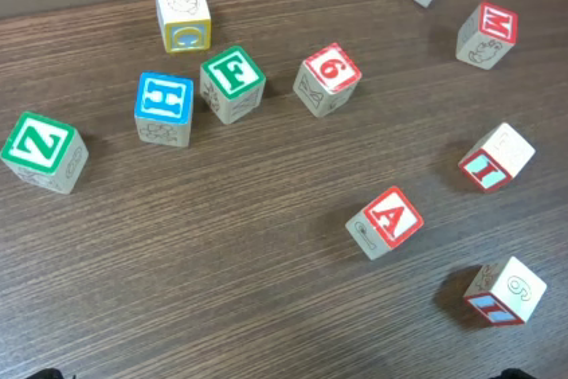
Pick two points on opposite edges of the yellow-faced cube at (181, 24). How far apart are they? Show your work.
Real size ≈ 3.0 cm
Edge pixels: (160, 24), (210, 24)
Apparent size = 210 − 160 = 50 px
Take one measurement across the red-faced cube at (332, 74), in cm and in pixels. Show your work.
Real size ≈ 4.0 cm
Edge pixels: (301, 100), (350, 60)
Apparent size = √((350 − 301)² + (100 − 60)²) = 63 px
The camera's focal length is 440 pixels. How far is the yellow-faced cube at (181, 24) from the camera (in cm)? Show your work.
Distance = focal length × real size / apparent size = 440 × 3.0 / 50 = 26.4 cm
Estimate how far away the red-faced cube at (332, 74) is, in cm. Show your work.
Distance = focal length × real size / apparent size = 440 × 4.0 / 63 = 27.9 cm
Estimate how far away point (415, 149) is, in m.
0.307
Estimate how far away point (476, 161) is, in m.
0.294
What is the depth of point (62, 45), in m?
0.275
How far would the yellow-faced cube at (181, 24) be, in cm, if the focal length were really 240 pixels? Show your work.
Distance = focal length × real size / apparent size = 240 × 3.0 / 50 = 14.4 cm
